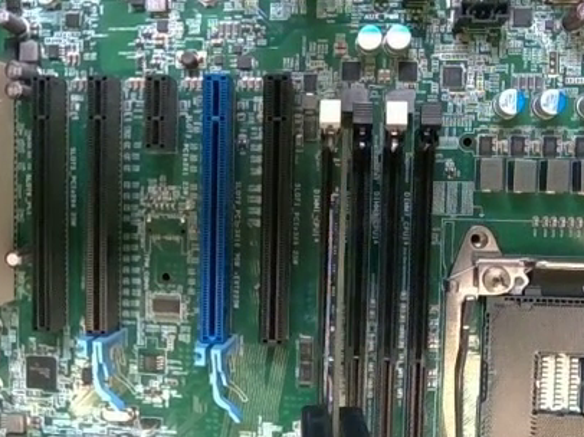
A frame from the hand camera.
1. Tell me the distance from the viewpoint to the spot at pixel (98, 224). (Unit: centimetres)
~19.7 centimetres.
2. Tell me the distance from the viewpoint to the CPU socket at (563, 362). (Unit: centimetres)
~18.9 centimetres.
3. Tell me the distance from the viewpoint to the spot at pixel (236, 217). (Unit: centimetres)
~19.9 centimetres.
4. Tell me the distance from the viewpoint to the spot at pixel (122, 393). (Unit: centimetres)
~20.7 centimetres.
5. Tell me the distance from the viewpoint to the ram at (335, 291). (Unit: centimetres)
~19.4 centimetres.
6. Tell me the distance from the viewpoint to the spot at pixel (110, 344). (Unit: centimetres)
~19.6 centimetres.
